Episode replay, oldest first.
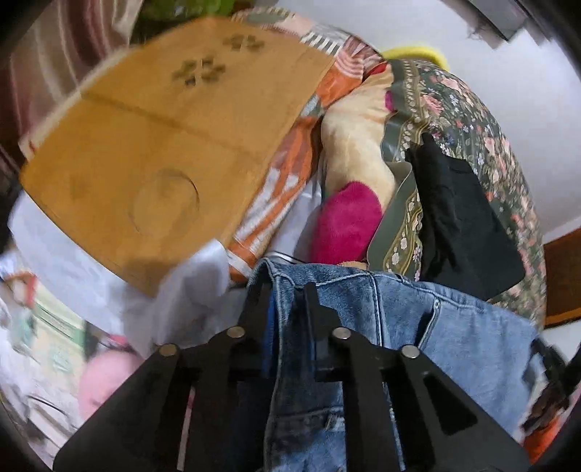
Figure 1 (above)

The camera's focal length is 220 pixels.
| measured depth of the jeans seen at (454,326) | 13.8 cm |
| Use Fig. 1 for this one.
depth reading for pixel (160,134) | 19.3 cm |
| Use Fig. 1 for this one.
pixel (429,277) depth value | 20.0 cm |
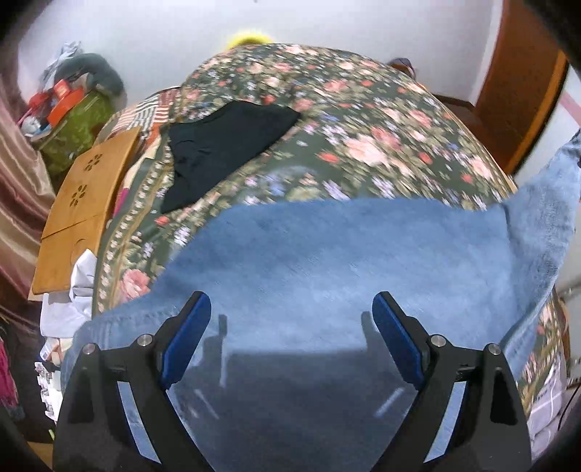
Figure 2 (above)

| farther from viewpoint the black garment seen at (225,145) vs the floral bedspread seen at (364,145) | The black garment |
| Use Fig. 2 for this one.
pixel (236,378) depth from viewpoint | 11.8 cm |
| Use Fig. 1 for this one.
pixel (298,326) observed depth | 10.5 cm |
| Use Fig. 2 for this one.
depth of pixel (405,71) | 70.1 cm |
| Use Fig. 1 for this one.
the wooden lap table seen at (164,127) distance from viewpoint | 19.6 cm |
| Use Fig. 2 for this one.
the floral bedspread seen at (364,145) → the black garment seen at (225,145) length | 23.3 cm |
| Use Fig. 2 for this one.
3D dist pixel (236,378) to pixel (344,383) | 6.8 cm |
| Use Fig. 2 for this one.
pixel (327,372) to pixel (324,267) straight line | 7.5 cm |
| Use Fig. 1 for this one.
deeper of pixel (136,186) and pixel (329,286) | Pixel (136,186) |
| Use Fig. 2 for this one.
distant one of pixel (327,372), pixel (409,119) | Pixel (409,119) |
